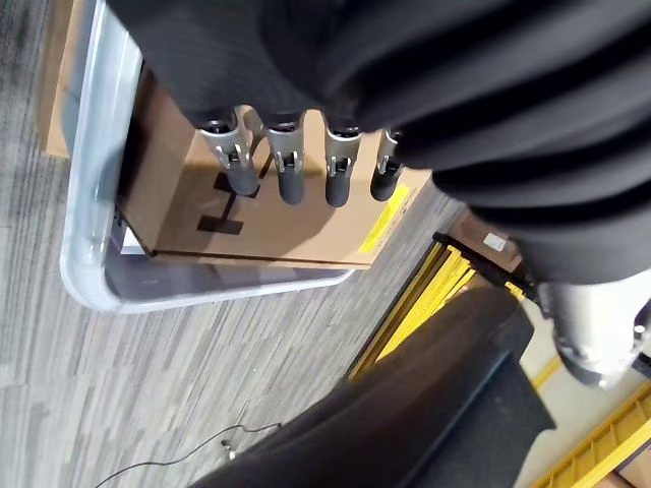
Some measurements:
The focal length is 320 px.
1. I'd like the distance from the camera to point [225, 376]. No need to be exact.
~138 cm
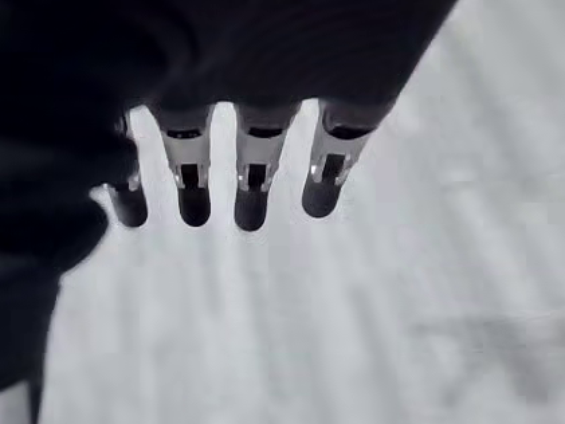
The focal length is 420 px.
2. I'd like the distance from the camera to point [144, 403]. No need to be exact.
~89 cm
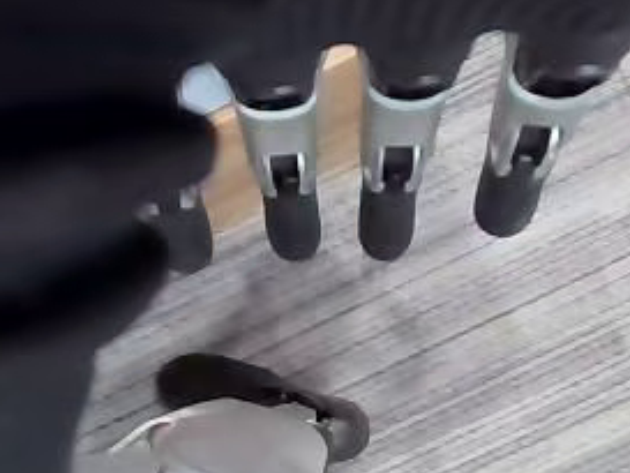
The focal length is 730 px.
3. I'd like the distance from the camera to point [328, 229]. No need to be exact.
~62 cm
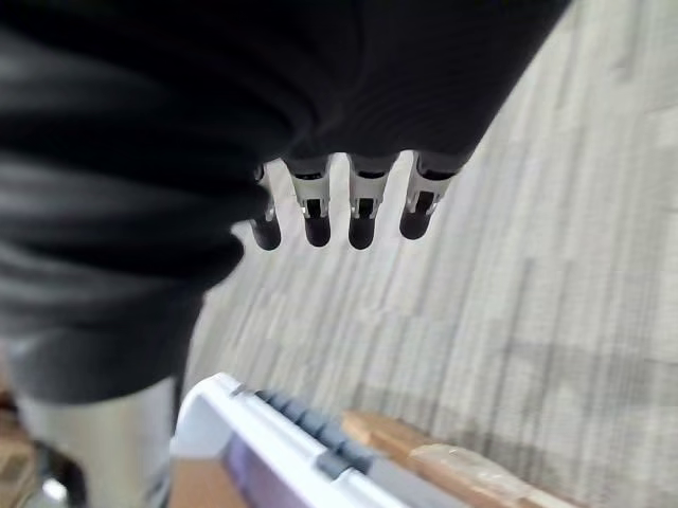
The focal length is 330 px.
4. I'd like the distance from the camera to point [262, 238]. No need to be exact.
~20 cm
